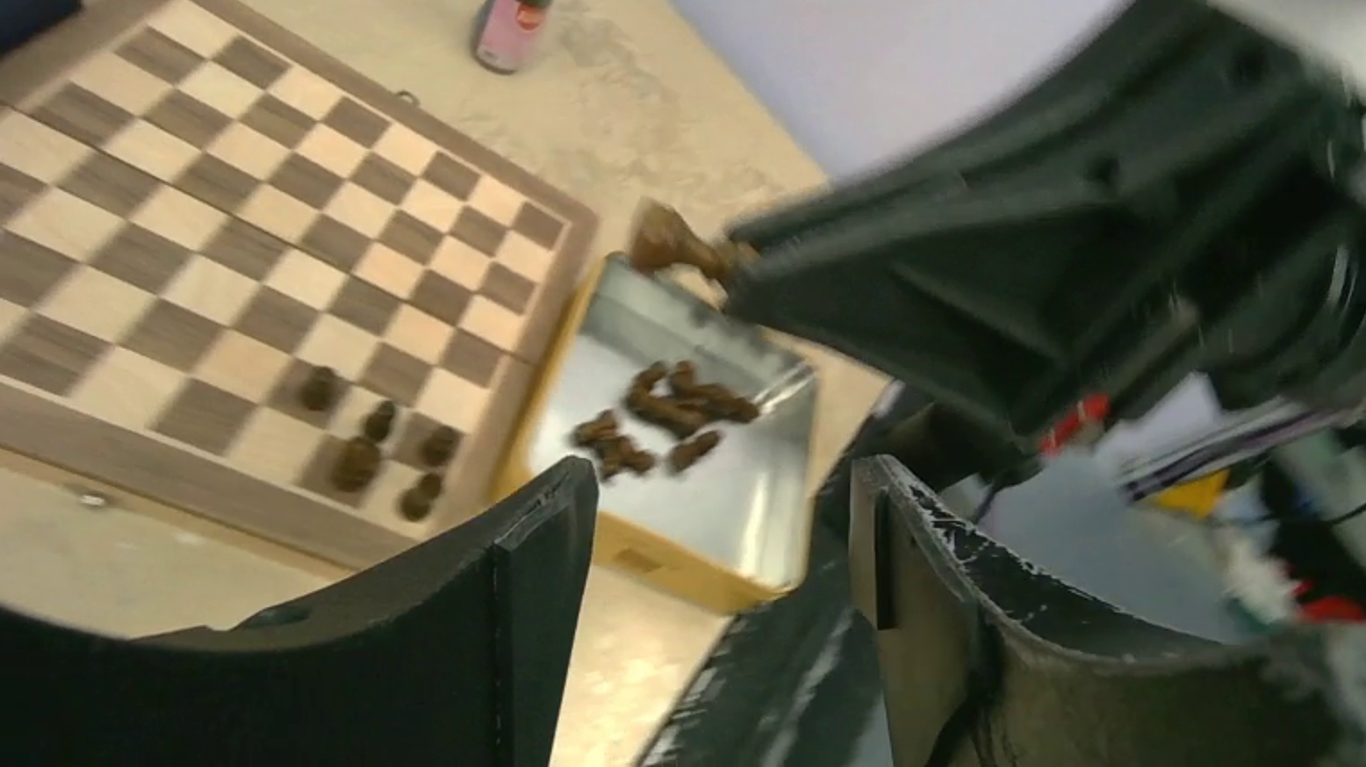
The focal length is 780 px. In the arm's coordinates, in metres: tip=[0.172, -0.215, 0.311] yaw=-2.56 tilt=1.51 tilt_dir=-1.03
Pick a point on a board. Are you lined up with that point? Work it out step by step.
Board: pixel (261, 229)
Going straight down, the gripper lands at: (386, 734)
Error right in the image ≈ -0.131 m
Error up in the image ≈ 0.224 m
Image right, in the arm's axes = (cos(yaw), sin(yaw)) = (cos(-2.56), sin(-2.56)) = (-0.836, -0.549)
Image up, in the arm's axes = (-sin(yaw), cos(yaw)) = (0.549, -0.836)
Move = error right × image right + error up × image up = -0.131 × (-0.836, -0.549) + 0.224 × (0.549, -0.836) = (0.232, -0.115) m
Goal = tip + move = (0.172, -0.215) + (0.232, -0.115) = (0.404, -0.330) m
Distance to move = √(0.232² + (-0.115)²) = 0.259 m
Lined up (within 0.02 m)? 0.259 ≥ 0.02, so no
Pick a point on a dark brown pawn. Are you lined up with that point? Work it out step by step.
Dark brown pawn: pixel (416, 505)
Going straight down, the gripper lands at: (386, 734)
Error right in the image ≈ -0.016 m (as if seen from straight overhead; perspective puts the point's pixel right of the landing spot)
Error up in the image ≈ 0.097 m
Image right, in the arm's axes = (cos(yaw), sin(yaw)) = (cos(-2.56), sin(-2.56)) = (-0.836, -0.549)
Image up, in the arm's axes = (-sin(yaw), cos(yaw)) = (0.549, -0.836)
Move = error right × image right + error up × image up = -0.016 × (-0.836, -0.549) + 0.097 × (0.549, -0.836) = (0.067, -0.072) m
Goal = tip + move = (0.172, -0.215) + (0.067, -0.072) = (0.239, -0.287) m
Distance to move = √(0.067² + (-0.072)²) = 0.098 m
Lined up (within 0.02 m)? 0.098 ≥ 0.02, so no
